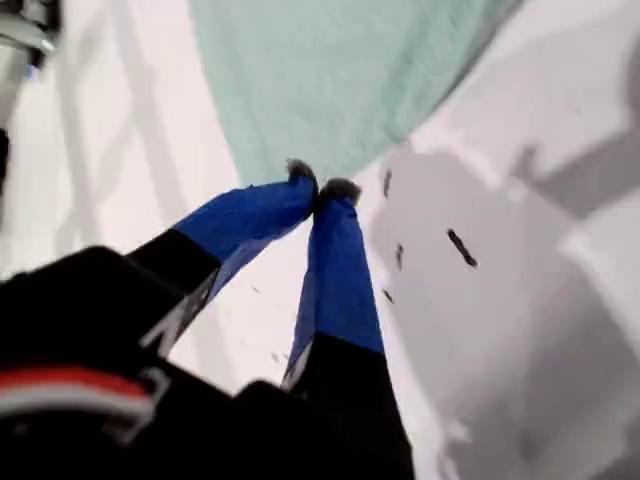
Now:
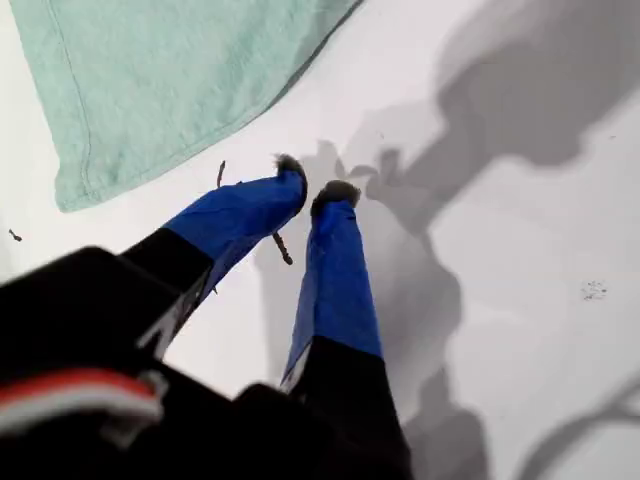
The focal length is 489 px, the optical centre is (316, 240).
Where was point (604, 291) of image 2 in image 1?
out of view
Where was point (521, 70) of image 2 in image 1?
out of view
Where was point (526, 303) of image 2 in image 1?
out of view
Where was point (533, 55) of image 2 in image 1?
out of view
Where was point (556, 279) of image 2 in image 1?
out of view
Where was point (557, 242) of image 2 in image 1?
out of view
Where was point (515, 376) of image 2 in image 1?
out of view
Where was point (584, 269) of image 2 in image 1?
out of view
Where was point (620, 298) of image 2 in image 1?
out of view
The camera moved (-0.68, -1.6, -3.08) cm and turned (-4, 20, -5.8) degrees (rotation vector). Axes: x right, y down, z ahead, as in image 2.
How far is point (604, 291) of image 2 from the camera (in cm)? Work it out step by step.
Match in image 1: out of view, so can't triangulate
Depth ≈ 15.6 cm
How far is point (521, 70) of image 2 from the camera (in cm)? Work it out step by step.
Match in image 1: out of view, so can't triangulate
Depth ≈ 15.4 cm
